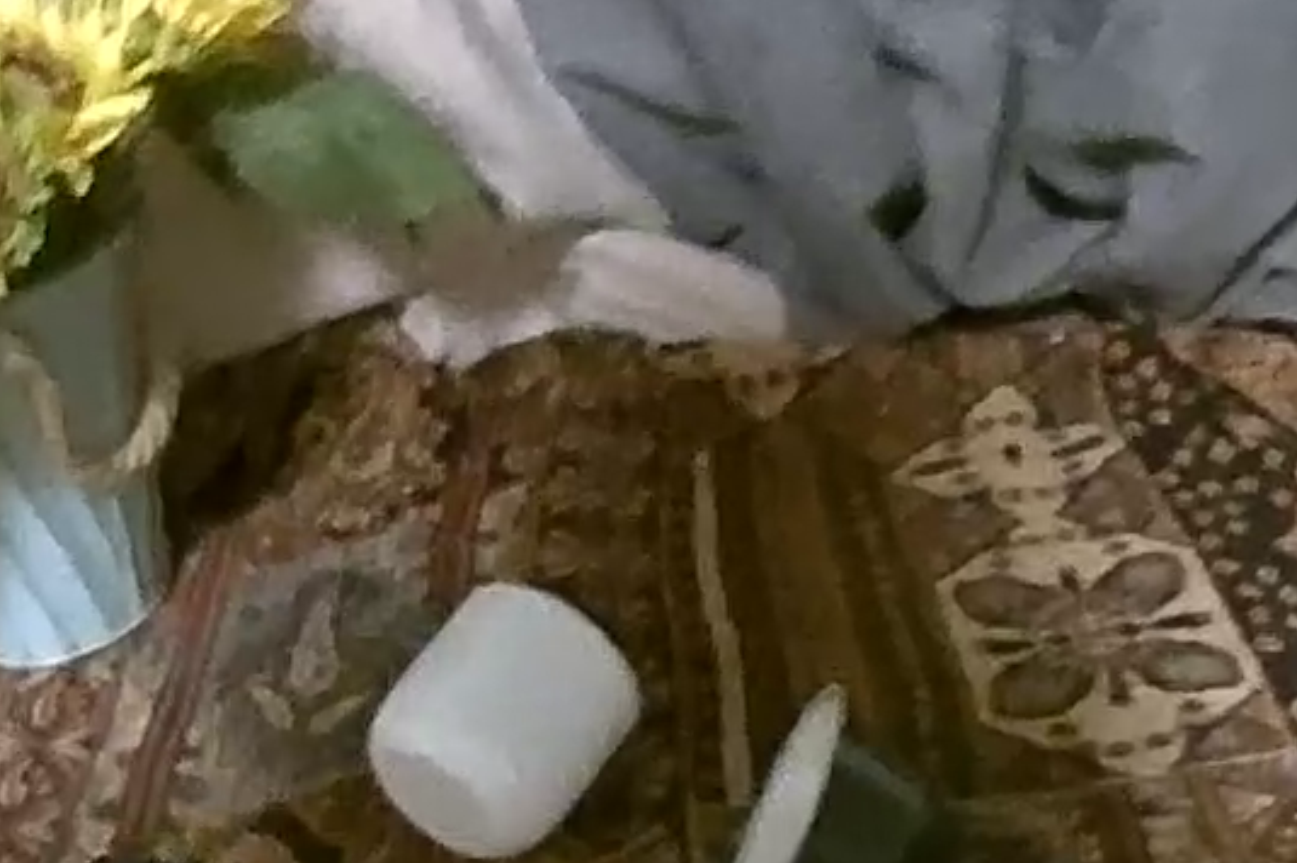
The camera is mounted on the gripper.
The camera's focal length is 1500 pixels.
- In the picture, if the dark green cup at 840,818 slid a little to the left, would the sideways gap between the dark green cup at 840,818 and the plain white cup at 505,716 widen?
= no
- Camera's view: is rightward or leftward the way to push the plain white cup at 505,716 so it ends up touching the dark green cup at 840,818?
= rightward
